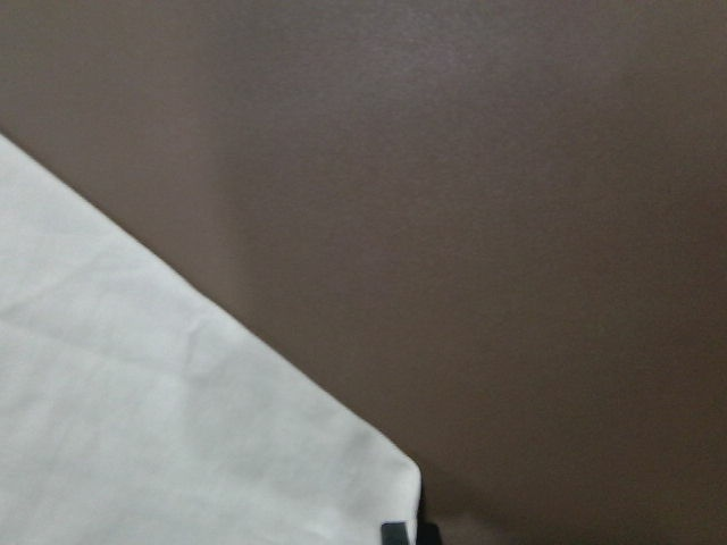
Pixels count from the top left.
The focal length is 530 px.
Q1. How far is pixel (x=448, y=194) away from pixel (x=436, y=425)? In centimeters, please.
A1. 7.0 centimeters.

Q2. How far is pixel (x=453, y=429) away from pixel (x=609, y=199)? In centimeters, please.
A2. 8.1 centimeters.

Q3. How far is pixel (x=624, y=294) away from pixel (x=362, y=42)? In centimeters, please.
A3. 10.8 centimeters.

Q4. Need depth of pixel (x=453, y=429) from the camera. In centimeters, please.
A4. 15.8 centimeters.

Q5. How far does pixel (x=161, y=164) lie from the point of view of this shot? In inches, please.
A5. 6.7 inches.

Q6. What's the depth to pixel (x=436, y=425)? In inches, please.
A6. 6.3 inches.

